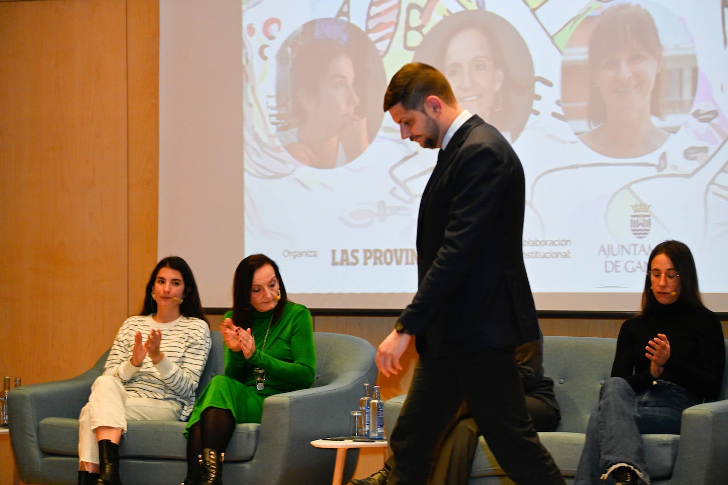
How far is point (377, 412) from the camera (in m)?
6.922
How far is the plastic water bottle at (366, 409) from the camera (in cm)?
702.3
